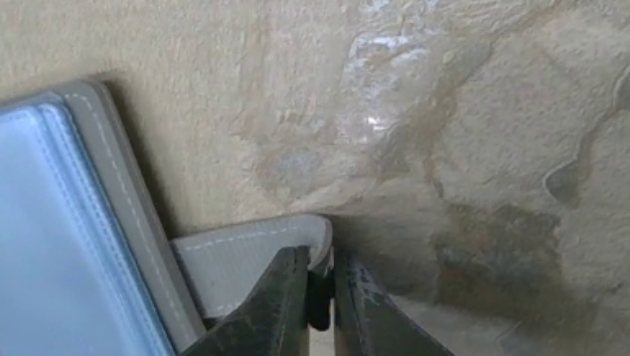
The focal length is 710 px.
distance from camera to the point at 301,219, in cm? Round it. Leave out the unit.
15
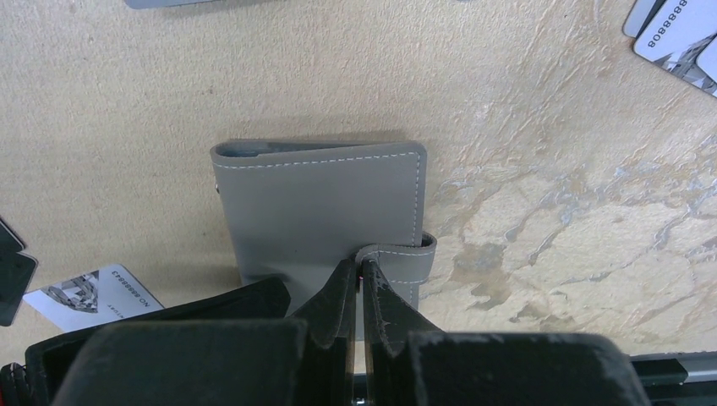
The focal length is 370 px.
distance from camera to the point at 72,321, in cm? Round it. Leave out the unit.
18
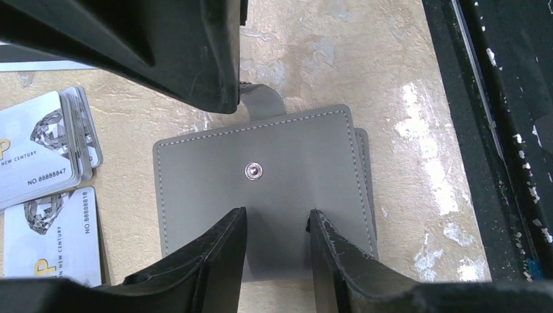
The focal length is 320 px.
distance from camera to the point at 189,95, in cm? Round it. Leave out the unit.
10
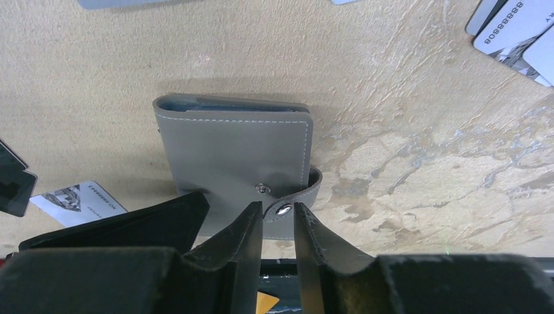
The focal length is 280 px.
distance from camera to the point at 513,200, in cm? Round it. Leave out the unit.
20
